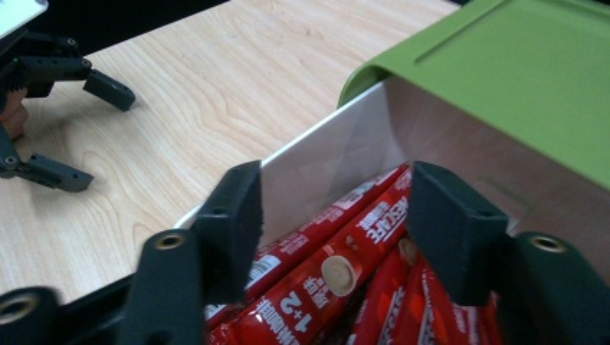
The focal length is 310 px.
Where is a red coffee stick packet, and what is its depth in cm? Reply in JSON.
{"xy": [285, 319], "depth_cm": 10.2}
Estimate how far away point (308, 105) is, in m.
0.306
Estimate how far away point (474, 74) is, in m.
0.127
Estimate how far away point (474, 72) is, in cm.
12.8
